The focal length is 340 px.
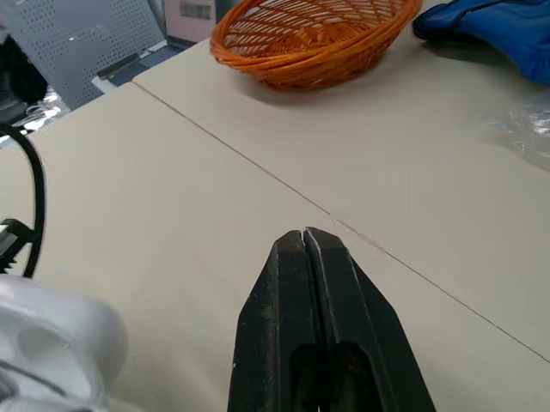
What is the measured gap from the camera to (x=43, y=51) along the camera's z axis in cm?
133.7

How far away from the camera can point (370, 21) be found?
540 millimetres

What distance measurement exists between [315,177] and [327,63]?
0.157m

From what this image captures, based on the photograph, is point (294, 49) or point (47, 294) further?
point (294, 49)

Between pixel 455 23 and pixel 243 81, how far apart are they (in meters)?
0.306

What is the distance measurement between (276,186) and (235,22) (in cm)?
36.3

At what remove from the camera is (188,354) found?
0.254 meters

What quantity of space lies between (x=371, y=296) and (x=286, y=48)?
56.9 centimetres

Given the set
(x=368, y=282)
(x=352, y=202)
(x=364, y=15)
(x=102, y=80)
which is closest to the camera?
(x=368, y=282)

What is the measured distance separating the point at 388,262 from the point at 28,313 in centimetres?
24.1

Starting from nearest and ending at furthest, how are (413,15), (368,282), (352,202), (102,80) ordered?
(368,282)
(352,202)
(413,15)
(102,80)

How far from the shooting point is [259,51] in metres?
0.572

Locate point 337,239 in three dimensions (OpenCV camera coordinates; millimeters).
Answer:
(16, 8, 85)

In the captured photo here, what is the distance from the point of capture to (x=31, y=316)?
0.086 metres

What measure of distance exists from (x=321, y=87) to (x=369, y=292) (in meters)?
0.437

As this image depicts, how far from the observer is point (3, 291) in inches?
3.42

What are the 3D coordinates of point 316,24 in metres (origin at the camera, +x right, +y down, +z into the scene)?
(0.071, -0.321, 0.587)

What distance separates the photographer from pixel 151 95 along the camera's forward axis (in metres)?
0.583

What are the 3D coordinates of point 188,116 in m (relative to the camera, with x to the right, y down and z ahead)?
(-0.132, -0.136, 0.505)

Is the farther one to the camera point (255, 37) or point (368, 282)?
point (255, 37)

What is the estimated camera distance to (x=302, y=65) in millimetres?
402

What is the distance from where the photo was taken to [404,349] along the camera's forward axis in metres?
0.060

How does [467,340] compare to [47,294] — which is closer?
[47,294]
